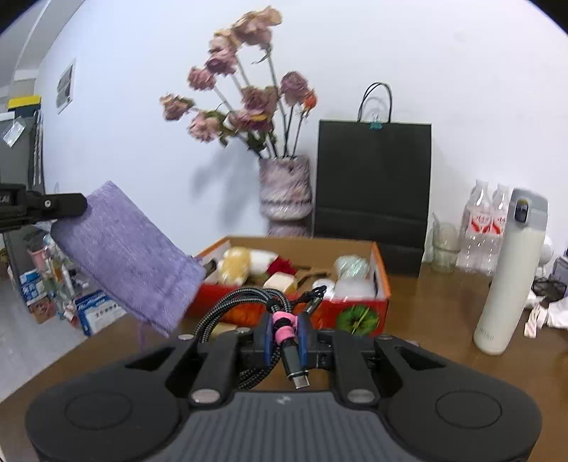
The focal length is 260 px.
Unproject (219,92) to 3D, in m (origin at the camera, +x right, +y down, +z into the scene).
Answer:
(-0.204, -0.502, 0.687)

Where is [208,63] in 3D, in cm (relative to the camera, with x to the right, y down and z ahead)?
(-14.3, -36.0, 38.5)

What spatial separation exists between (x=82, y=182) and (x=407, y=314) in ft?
5.72

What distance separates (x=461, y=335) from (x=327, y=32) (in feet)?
2.41

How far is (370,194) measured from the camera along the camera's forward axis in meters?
0.52

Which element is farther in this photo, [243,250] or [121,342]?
[243,250]

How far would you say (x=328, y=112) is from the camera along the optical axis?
22.86 inches

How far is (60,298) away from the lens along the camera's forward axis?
1.40 metres

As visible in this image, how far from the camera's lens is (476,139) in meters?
0.45

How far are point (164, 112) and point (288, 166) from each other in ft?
1.11

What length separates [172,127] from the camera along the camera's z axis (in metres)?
0.80

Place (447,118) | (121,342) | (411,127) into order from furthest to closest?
(447,118) → (411,127) → (121,342)

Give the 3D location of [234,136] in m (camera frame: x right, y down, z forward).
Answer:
(-0.115, -0.271, 0.550)

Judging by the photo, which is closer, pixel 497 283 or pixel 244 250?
pixel 497 283

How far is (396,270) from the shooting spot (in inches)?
21.02

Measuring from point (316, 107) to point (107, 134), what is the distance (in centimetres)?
106.2

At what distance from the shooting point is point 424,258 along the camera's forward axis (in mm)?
594

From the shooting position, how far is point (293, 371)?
9.7 cm

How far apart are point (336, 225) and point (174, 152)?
2.132 ft

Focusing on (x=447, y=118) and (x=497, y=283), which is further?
(x=447, y=118)

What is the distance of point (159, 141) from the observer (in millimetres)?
850

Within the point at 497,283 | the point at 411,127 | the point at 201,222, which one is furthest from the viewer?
the point at 201,222

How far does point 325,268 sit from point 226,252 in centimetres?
20.8
